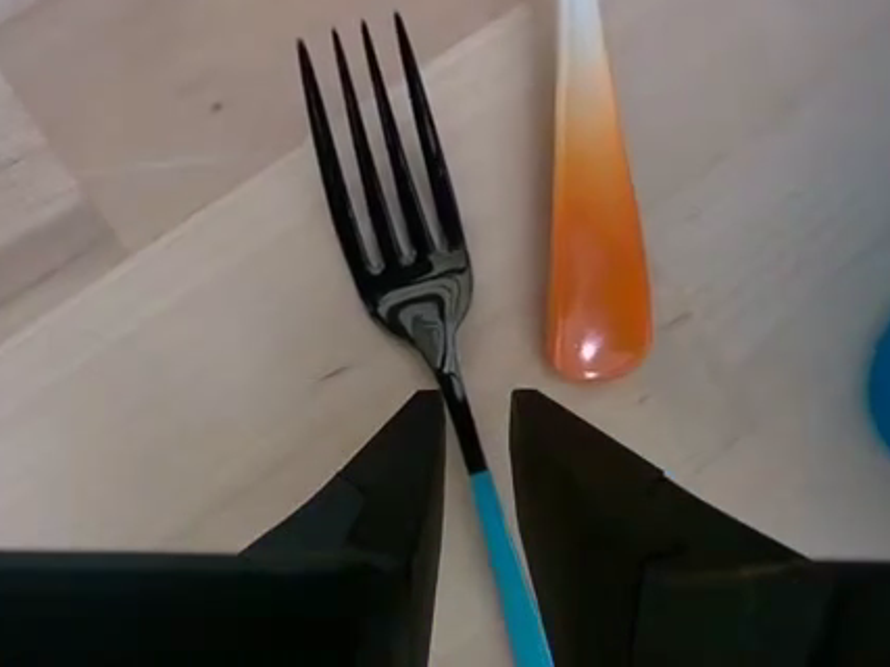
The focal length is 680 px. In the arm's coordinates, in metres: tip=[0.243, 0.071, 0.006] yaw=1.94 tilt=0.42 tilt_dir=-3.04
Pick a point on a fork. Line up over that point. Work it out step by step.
Fork: at (415, 284)
Where the gripper would land: (455, 406)
Offset right in the picture ≈ -0.007 m
Offset up in the picture ≈ 0.022 m
Picture right, in the arm's axes = (cos(yaw), sin(yaw)) = (cos(1.94), sin(1.94)) = (-0.361, 0.933)
Picture up, in the arm's axes = (-sin(yaw), cos(yaw)) = (-0.933, -0.361)
Move = offset right × picture right + offset up × picture up = -0.007 × (-0.361, 0.933) + 0.022 × (-0.933, -0.361) = (-0.018, -0.014) m
New position = tip + move = (0.243, 0.071) + (-0.018, -0.014) = (0.225, 0.057) m
Length of the move = √((-0.018)² + (-0.014)²) = 0.023 m
Lined up before moving (within 0.02 m)? 0.023 ≥ 0.02, so no
